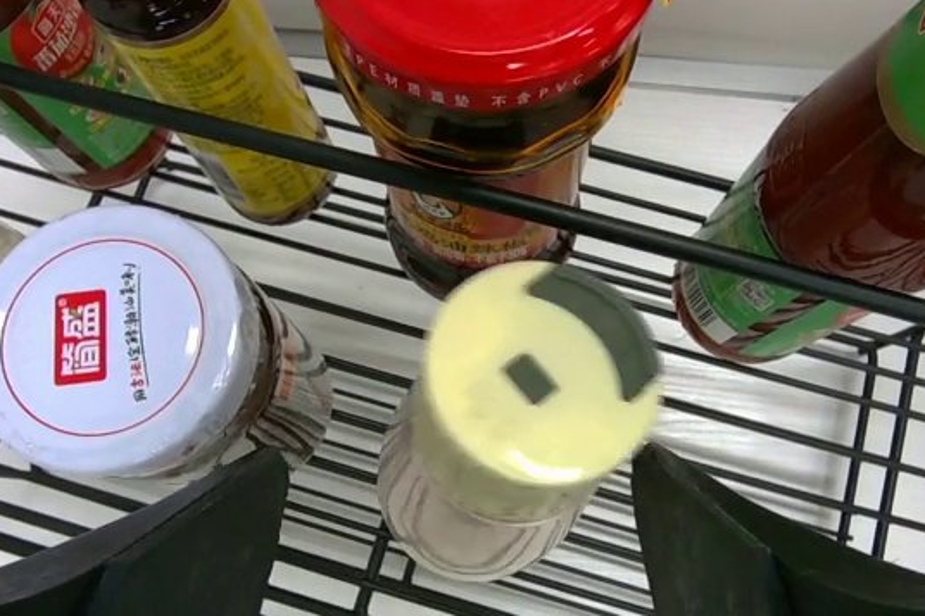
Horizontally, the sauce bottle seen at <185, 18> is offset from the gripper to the left.
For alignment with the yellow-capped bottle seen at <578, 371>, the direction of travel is right.
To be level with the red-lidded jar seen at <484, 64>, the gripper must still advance 3.3 cm.
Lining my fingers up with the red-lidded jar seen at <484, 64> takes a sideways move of 0.6 cm to the right.
